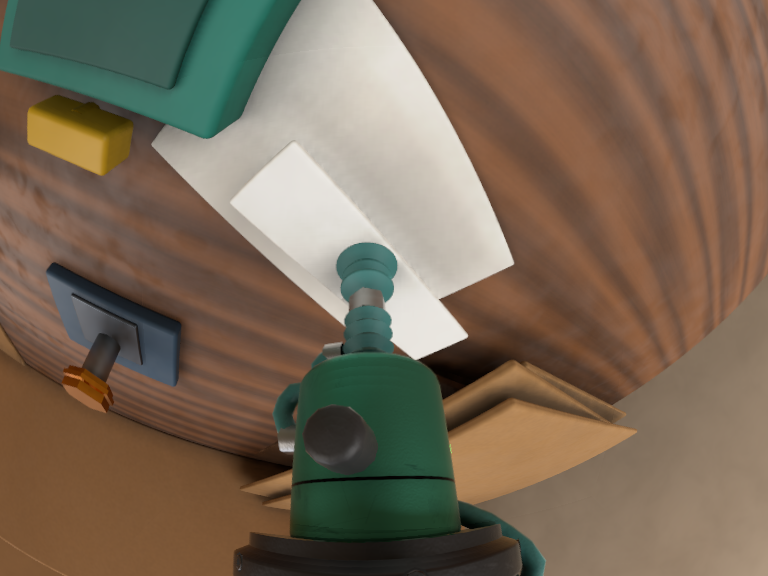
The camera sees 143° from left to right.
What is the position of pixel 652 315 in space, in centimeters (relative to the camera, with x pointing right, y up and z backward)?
(28.7, -2.9, -24.0)

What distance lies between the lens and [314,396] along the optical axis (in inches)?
2.65

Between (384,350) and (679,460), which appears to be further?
(679,460)

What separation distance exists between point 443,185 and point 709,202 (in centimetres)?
23.7

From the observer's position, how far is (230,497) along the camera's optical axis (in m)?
0.411

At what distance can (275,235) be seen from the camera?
11.0cm

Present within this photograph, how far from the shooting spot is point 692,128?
105mm

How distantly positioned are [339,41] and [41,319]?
1.389ft

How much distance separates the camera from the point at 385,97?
4.34 inches

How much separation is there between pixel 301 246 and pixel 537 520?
162.6cm

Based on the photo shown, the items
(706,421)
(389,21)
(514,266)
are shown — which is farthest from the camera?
(706,421)

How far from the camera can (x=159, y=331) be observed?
0.190m

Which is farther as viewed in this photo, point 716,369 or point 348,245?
point 716,369

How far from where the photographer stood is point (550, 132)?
12.2 cm

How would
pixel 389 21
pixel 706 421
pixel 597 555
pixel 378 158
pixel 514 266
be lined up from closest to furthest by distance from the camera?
pixel 389 21 < pixel 378 158 < pixel 514 266 < pixel 706 421 < pixel 597 555

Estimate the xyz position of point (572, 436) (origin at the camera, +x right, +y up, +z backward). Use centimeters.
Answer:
(19.7, -15.5, -25.3)

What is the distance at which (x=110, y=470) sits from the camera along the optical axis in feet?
0.998

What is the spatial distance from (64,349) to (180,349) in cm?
23.4

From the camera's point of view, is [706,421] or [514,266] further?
[706,421]

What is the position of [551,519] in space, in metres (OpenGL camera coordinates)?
(0.765, -1.058, -0.977)

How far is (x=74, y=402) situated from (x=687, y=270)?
2.919 ft

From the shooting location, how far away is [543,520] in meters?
1.007

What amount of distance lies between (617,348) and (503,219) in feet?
0.845
